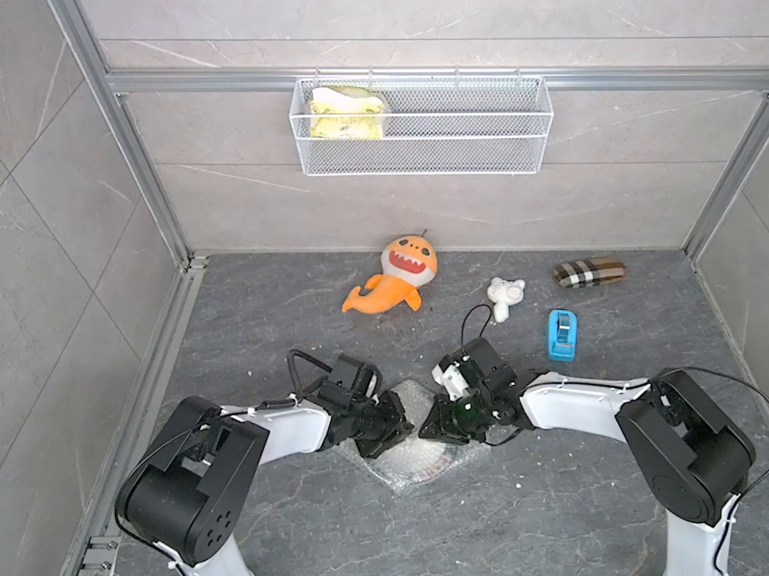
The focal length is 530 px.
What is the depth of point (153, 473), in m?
0.490
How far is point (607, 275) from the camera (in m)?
1.146
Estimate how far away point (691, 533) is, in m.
0.560
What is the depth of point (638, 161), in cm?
108.1
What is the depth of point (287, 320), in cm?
111.3
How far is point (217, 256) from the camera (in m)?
1.231
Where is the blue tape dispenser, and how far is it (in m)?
(563, 322), 1.045 m
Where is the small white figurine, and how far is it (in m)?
(503, 294), 1.109 m
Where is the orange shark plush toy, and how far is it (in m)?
(408, 262), 1.093 m
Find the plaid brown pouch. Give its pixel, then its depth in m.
(582, 272), 1.145 m
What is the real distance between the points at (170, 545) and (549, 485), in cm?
61.7
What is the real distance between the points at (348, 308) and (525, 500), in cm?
50.2
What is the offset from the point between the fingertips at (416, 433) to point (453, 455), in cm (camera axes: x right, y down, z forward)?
6.1, 3.2, -2.5
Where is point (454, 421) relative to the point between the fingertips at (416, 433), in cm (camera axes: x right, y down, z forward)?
5.9, -4.0, -8.4
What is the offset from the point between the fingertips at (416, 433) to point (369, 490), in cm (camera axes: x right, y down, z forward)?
-7.9, 8.4, -4.1
